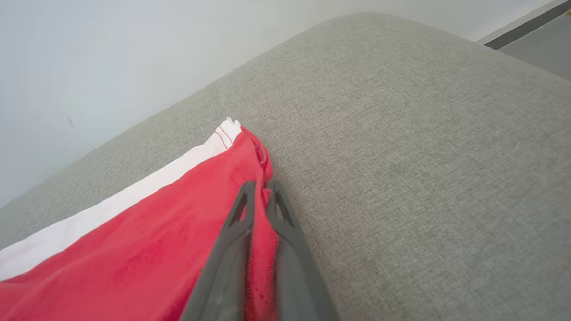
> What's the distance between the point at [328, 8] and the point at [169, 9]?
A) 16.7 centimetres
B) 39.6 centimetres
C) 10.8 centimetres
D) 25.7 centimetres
D)
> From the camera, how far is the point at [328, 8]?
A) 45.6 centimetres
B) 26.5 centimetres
A)
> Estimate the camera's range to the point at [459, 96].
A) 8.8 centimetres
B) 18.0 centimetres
B)
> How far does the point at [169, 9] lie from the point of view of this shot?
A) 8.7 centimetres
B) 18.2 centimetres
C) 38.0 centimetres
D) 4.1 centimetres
C)
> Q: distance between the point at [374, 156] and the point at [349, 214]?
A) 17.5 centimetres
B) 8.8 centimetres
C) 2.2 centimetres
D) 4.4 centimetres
D)
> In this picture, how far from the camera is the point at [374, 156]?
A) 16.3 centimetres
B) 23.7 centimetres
A)
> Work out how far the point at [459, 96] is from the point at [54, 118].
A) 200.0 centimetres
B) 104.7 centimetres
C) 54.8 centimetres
C)
